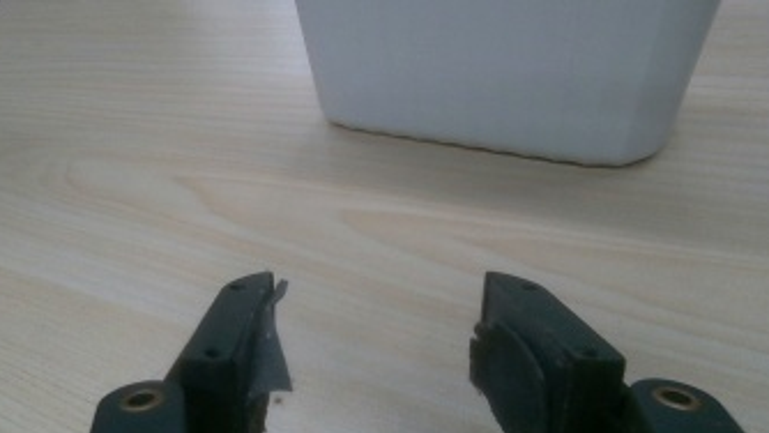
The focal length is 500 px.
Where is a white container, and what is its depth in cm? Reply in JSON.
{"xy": [549, 79], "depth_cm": 16.6}
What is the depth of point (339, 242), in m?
0.18
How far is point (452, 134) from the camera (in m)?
0.20
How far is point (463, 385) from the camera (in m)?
0.13
